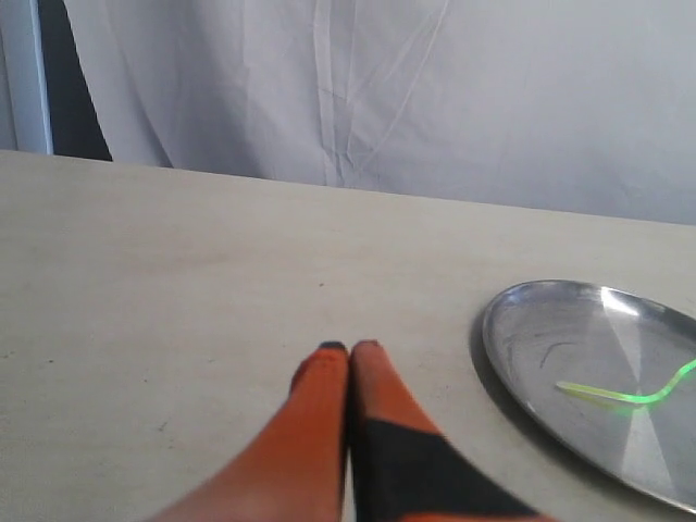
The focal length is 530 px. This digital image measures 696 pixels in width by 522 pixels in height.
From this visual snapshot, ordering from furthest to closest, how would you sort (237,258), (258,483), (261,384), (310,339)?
(237,258)
(310,339)
(261,384)
(258,483)

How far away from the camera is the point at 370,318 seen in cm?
46.1

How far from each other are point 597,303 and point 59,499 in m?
0.486

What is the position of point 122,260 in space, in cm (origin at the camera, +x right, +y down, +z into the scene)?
(-19.3, 2.1, 46.6)

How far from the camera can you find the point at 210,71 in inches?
28.35

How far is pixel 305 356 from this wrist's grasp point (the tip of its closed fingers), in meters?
0.289

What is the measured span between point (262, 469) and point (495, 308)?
455 millimetres

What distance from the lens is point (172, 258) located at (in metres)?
0.483

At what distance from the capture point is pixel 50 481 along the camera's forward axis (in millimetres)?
279

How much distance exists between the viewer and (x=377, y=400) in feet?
0.292

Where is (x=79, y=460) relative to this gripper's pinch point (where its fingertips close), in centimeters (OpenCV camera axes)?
(-14.5, 8.9, 17.3)

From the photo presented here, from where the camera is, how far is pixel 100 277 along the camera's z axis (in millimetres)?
439

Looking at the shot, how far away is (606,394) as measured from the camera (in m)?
0.426

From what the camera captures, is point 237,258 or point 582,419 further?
point 237,258

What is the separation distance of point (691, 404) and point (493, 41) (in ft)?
1.652

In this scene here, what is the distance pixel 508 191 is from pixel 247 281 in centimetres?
53.8

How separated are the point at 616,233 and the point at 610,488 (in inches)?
18.81

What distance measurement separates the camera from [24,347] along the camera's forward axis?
1.170 ft

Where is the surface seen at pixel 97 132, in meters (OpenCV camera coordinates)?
(-0.350, -0.146, 0.761)

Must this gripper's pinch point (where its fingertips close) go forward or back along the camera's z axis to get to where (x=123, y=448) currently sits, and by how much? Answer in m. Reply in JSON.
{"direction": "forward", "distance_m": 0.184}

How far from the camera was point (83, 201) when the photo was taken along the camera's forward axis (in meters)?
0.542

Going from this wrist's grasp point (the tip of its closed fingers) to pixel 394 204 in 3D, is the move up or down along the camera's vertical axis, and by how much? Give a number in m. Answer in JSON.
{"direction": "up", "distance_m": 0.072}

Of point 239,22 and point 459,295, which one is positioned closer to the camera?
point 459,295

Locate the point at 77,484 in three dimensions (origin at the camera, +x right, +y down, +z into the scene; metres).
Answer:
(-0.138, 0.128, 0.279)

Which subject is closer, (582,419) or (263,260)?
(582,419)

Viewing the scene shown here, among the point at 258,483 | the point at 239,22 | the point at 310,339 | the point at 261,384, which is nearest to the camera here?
the point at 258,483

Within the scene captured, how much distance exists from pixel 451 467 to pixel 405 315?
407mm
